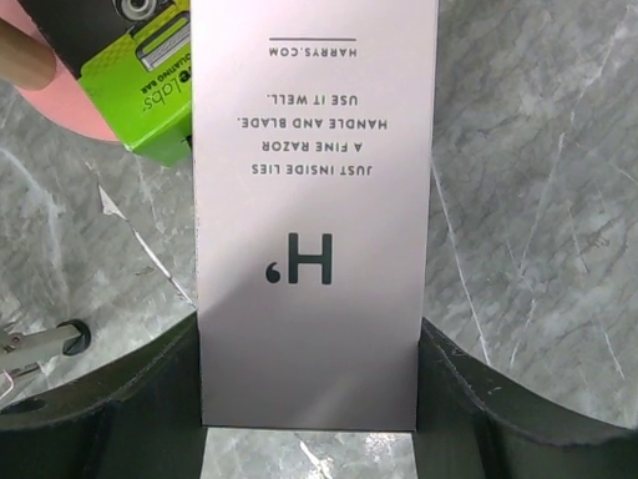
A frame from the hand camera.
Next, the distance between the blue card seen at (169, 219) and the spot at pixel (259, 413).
Not visible
Locate a slim white razor box and estimate the distance from the camera (millimetres).
(310, 187), 117 millimetres
What's the camera's distance to the spot at pixel (216, 43)?
Roughly 115 millimetres
How far back from the lens is the spot at pixel (216, 321)?
Roughly 122 millimetres
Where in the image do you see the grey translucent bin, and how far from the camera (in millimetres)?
Grey translucent bin not visible
